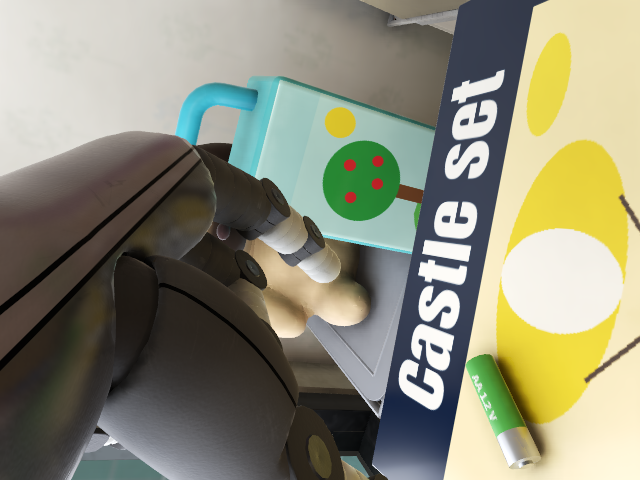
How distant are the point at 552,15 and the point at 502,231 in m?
0.110

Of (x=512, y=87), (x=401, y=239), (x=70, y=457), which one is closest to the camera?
(x=70, y=457)

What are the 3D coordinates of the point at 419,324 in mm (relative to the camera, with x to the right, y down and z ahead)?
(60, 51, 301)

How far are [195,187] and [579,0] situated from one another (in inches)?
8.70

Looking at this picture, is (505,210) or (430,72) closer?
(505,210)

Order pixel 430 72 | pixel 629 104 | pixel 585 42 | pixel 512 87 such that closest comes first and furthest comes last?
pixel 629 104, pixel 585 42, pixel 512 87, pixel 430 72

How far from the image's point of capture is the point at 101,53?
66.6cm

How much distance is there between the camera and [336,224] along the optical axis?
1.554ft

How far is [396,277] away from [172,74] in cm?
42.5

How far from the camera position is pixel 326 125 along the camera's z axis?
0.441 m

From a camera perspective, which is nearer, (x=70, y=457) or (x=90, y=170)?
(x=70, y=457)

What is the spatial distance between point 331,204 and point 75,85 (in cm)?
42.7

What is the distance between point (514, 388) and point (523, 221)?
3.11 inches

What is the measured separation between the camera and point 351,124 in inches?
17.69

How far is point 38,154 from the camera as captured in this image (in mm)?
673

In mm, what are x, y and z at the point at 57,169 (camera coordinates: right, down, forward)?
(-43, -12, 82)

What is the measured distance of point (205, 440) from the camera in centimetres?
7.7

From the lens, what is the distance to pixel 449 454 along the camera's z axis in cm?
26.1

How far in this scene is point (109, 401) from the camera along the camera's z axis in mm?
73

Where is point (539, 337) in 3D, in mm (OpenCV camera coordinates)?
(98, 44, 224)

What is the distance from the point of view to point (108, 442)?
0.131 m

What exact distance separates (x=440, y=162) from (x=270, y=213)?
0.583 feet

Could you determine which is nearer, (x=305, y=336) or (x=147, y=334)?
(x=147, y=334)
